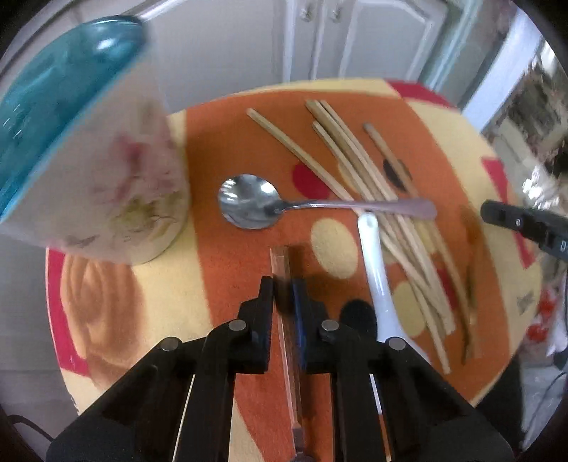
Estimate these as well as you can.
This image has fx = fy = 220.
> Give an estimate of the distance between the spot at pixel (431, 274) and the spot at pixel (126, 222). I need it in millimetres. No need to be exact. Reply in plain English.
The real-world distance between the spot at pixel (431, 274) and the spot at pixel (126, 222) is approximately 192 mm.
> Locate a metal spoon with one point.
(249, 206)
> between the spot at pixel (311, 247) and the spot at pixel (293, 70) which is further from camera
Reply in plain English.
Of the spot at pixel (311, 247) and the spot at pixel (293, 70), the one farther from the camera is the spot at pixel (293, 70).
